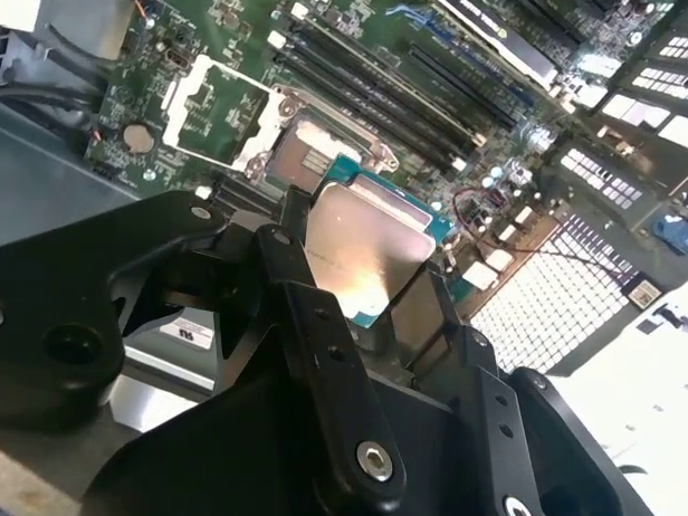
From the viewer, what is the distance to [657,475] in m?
0.57

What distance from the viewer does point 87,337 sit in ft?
0.21

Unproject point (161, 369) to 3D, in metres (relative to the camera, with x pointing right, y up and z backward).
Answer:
(-0.092, -0.056, -0.221)

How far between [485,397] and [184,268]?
0.07 metres

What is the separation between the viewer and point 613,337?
21.8 centimetres

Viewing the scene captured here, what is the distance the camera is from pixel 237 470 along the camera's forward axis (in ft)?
0.20

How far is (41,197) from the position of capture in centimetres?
28.2

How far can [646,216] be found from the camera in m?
0.23

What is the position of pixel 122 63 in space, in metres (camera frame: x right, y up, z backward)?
(-0.144, 0.127, -0.286)

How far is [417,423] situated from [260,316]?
3.8cm

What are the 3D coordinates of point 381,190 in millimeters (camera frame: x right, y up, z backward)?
(11, 20, -134)

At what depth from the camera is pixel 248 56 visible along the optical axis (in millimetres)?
284

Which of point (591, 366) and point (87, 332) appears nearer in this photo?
point (87, 332)

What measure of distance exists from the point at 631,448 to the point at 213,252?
63.1cm

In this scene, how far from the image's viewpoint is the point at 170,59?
273 millimetres

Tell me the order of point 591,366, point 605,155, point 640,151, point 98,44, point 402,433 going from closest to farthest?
point 402,433, point 591,366, point 640,151, point 605,155, point 98,44

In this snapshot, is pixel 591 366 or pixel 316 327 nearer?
pixel 316 327

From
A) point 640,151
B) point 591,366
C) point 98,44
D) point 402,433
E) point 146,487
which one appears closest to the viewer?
point 146,487

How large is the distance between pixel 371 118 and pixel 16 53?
0.24 metres

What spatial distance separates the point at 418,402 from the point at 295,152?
25.4 centimetres

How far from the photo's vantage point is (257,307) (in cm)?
9.7

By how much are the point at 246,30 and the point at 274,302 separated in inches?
9.67

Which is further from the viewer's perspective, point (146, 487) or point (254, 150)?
point (254, 150)
